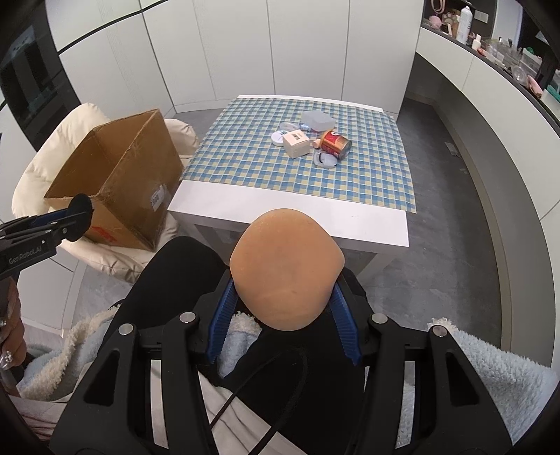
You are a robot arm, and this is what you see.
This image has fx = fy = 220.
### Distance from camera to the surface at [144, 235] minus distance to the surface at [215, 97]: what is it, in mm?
-989

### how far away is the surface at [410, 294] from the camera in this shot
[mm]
742

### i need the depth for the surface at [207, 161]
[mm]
532

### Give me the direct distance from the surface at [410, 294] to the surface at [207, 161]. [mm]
884

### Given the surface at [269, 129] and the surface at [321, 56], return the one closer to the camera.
surface at [269, 129]

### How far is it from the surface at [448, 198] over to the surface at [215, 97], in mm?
1728

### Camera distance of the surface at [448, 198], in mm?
962

